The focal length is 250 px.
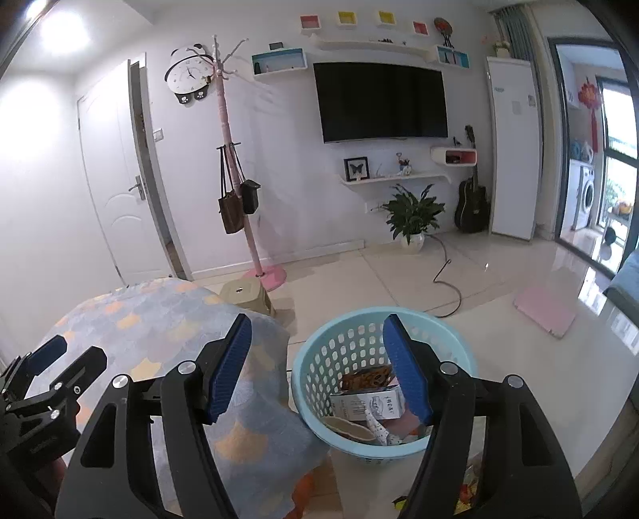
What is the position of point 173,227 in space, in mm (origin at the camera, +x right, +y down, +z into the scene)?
(-1151, -252, 1691)

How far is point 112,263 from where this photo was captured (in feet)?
5.493

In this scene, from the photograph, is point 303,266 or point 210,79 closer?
point 210,79

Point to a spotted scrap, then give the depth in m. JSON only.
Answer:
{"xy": [383, 433], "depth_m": 0.265}

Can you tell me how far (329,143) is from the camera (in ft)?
5.262

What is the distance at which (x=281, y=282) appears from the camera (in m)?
1.701

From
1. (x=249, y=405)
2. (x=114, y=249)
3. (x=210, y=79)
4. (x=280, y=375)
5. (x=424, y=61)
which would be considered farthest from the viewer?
(x=114, y=249)

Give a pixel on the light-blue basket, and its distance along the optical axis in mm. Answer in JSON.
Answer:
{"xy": [320, 383], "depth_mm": 373}

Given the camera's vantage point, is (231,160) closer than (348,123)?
Yes

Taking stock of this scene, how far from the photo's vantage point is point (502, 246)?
5.545 feet

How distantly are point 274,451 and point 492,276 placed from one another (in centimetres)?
173.0

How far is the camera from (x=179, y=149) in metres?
1.437

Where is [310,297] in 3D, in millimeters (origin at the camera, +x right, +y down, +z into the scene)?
(-54, 237, 1527)

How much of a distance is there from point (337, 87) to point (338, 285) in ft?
4.461

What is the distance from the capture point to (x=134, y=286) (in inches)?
16.94

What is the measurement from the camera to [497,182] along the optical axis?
64.51 inches

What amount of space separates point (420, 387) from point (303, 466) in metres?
0.235

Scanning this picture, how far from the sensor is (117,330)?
0.308 meters

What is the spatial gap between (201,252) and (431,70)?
2.355 m

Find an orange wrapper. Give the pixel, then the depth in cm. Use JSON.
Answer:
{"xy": [366, 377], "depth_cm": 41.9}

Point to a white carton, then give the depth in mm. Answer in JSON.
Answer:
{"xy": [368, 403], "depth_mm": 346}
